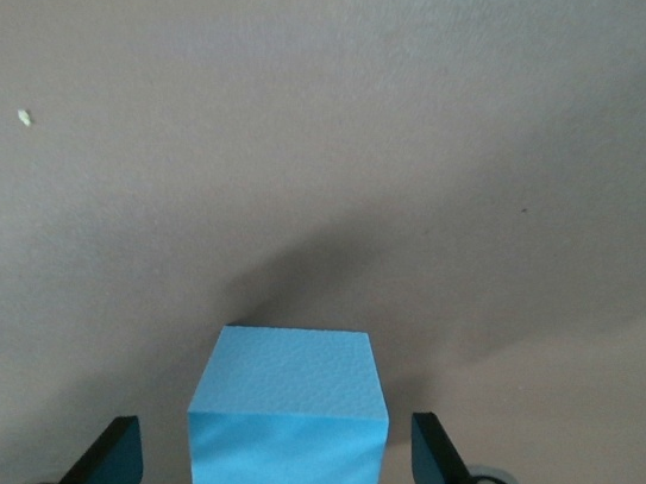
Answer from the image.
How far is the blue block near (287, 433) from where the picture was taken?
~13.1 centimeters
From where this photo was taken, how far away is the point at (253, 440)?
~13.1 centimeters
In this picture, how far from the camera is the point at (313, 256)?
~17.9 centimeters
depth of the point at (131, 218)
~17.4 centimeters
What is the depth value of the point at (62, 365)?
~18.8 centimeters
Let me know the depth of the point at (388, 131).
~16.9 centimeters
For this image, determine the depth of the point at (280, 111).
~16.6 centimeters
